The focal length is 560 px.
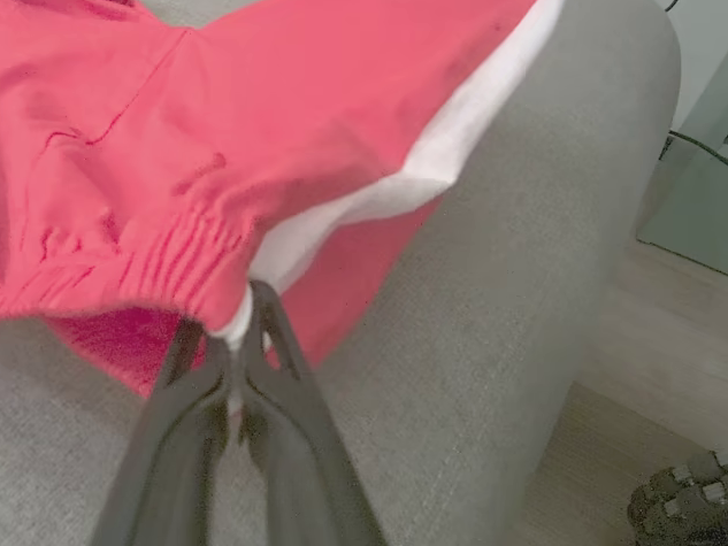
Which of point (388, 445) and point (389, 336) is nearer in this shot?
point (388, 445)

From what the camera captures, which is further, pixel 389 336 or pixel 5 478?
pixel 389 336

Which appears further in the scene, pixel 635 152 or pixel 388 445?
pixel 635 152

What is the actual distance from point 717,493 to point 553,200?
0.32 meters

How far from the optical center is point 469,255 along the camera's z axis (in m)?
0.28

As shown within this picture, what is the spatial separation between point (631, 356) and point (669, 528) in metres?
0.25

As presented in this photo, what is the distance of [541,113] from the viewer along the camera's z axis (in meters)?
0.38

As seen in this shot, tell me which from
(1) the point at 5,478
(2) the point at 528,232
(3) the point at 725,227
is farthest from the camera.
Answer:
(3) the point at 725,227

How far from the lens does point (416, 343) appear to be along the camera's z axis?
239mm

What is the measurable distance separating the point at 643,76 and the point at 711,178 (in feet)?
1.28

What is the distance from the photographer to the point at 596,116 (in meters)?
0.40

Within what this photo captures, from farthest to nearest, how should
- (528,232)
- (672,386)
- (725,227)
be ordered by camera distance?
(725,227) → (672,386) → (528,232)

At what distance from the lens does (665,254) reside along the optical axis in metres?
0.90

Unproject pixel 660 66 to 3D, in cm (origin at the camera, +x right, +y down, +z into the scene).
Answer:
(24.0, -17.2, 51.6)

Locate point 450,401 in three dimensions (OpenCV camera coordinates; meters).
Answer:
(0.032, 0.050, 0.234)

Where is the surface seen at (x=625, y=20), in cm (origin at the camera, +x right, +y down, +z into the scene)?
(22.4, -22.2, 53.9)

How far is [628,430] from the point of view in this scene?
2.265 feet

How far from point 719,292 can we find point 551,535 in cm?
45.9

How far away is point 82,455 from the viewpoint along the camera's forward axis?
0.16 metres

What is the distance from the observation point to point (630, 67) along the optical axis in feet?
1.56

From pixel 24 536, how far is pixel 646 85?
1.633ft

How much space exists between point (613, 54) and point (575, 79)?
3.15 inches

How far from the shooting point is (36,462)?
0.513ft
